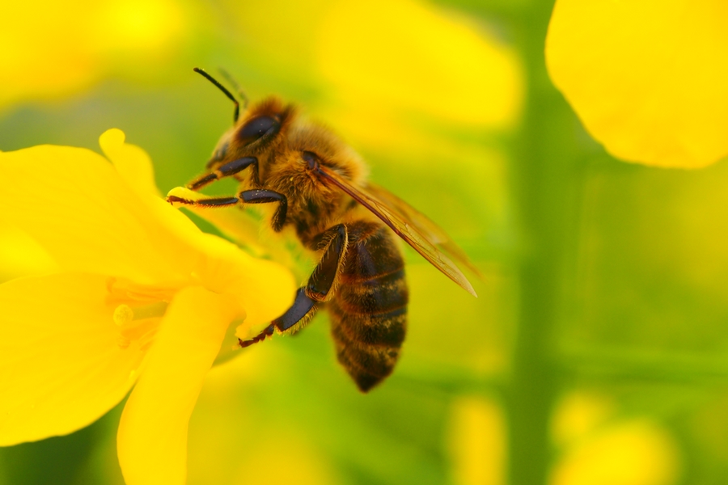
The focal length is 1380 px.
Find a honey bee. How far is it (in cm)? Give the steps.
Pixel: (330, 230)
Edge pixels: (196, 68), (403, 339)
Size in the image = √((403 - 196)² + (339 - 68)²) = 341 px
Actual size ≈ 1.4 cm
Distance = focal length × actual size / size in the image = 1380 × 1.4 / 341 = 5.7 cm
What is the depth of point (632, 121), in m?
0.047
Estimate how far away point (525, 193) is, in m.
0.065
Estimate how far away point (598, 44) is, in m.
0.046
